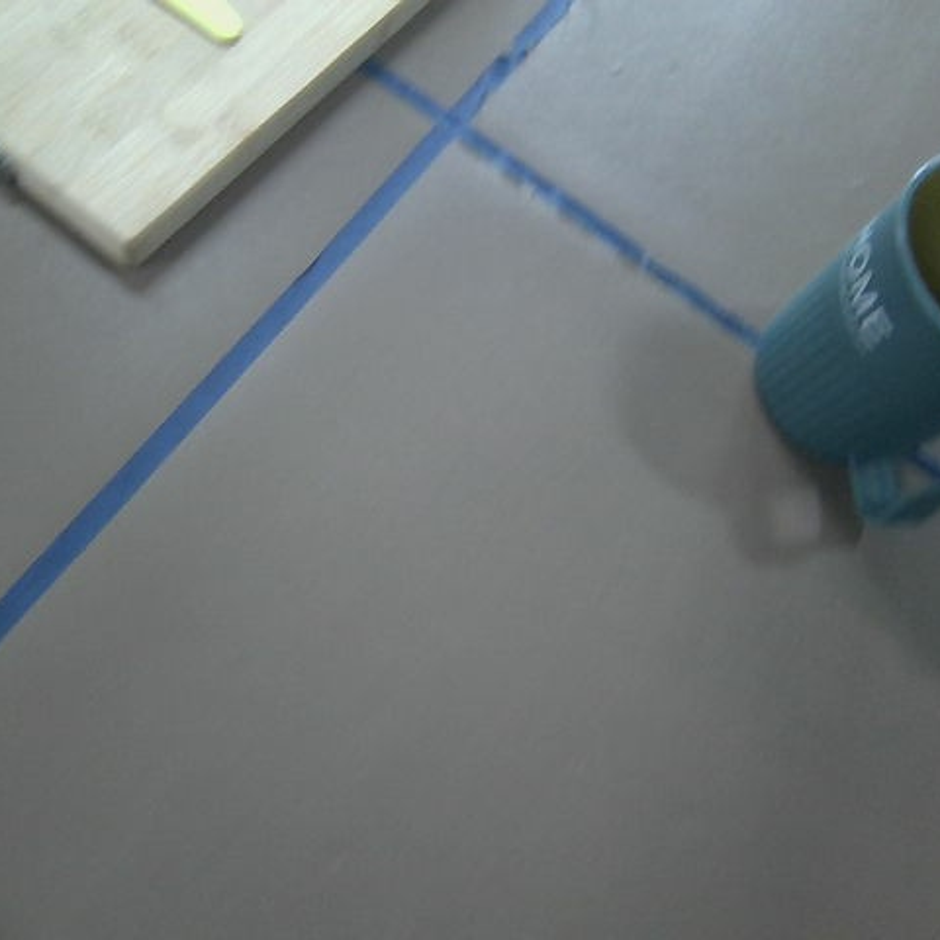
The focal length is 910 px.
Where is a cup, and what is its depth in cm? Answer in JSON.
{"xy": [901, 343], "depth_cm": 31.9}
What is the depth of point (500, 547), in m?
0.335
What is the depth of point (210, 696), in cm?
29.3
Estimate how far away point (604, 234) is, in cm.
41.3
